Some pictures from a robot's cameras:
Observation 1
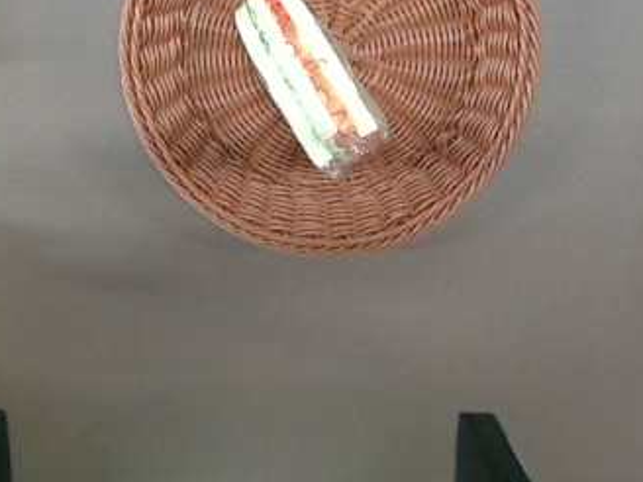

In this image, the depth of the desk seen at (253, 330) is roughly 65.7 centimeters.
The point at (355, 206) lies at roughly 59.0 centimeters from the camera.
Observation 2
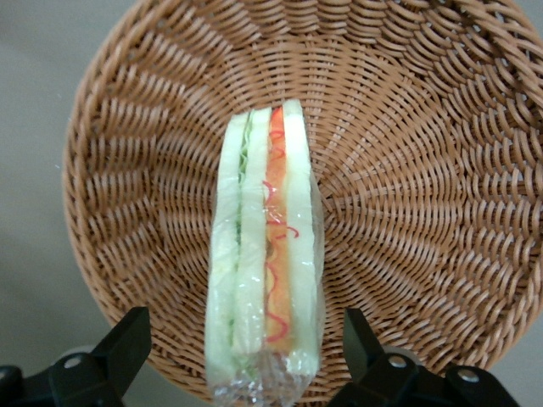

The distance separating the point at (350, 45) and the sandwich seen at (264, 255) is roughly 14.7 centimeters.
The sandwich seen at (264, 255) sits 15.1 centimeters from the camera.
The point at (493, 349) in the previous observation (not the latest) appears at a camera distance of 66.6 centimeters.
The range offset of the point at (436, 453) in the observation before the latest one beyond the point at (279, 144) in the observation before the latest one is 11.4 centimeters.
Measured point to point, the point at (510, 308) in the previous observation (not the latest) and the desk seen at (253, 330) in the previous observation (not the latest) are 21.8 centimeters apart.
